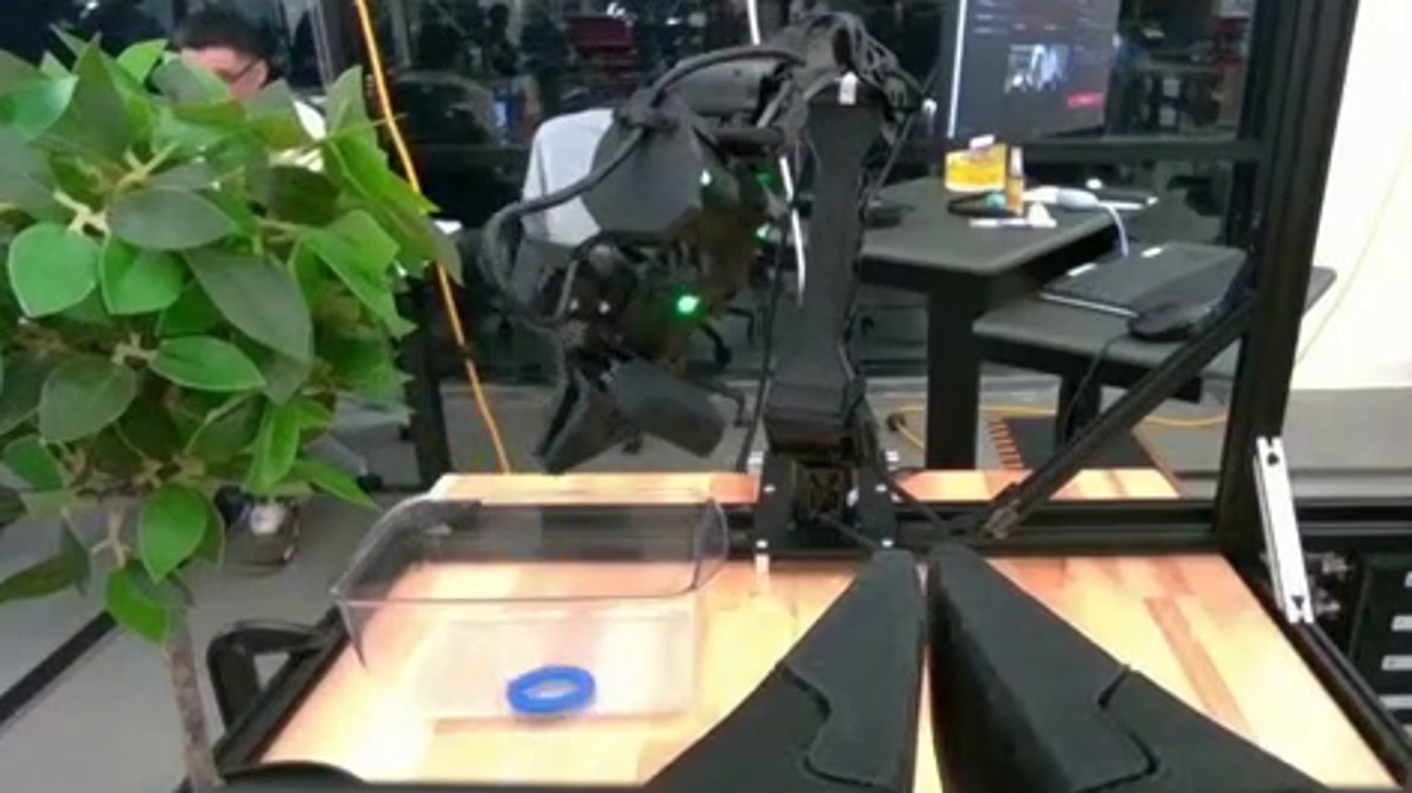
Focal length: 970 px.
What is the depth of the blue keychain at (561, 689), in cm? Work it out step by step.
Real size ≈ 6.1 cm
Edges: (507, 689), (593, 689)
Apparent size = 593 - 507 = 86 px
Distance = focal length * real size / apparent size = 970 * 6.1 / 86 = 68.8 cm
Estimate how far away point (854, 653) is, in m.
0.076
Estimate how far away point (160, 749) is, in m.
1.872
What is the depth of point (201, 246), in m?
0.265
